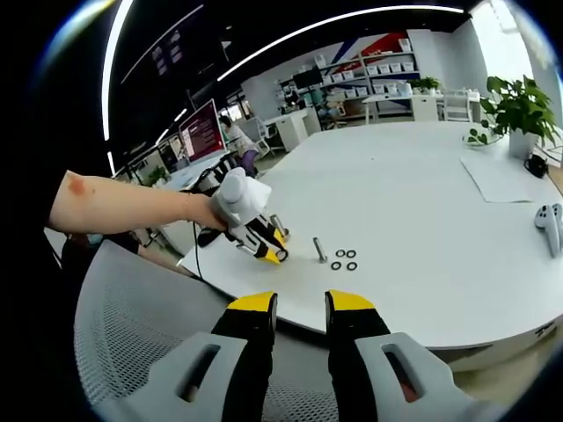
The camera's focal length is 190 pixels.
**Question:** Give me the depth of point (416, 129). Give it in cm. Answer in JSON.
**Answer:** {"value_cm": 75}

**Question:** Point (243, 199) is how far from the camera, in cm? Answer in JSON.
**Answer:** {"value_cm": 24}

**Question:** Check whether point (373, 197) lies at a greater depth than point (285, 127). Answer in JSON.
**Answer:** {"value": false}

**Question:** How far does the camera sit from point (398, 327), in cm? Answer in JSON.
**Answer:** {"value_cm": 19}

**Question:** How far off is point (235, 251) from whoever took this picture, in cm? Answer in JSON.
**Answer:** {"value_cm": 46}

**Question:** How far from the camera would you say point (339, 98) is, in cm? Answer in JSON.
**Answer:** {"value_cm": 438}

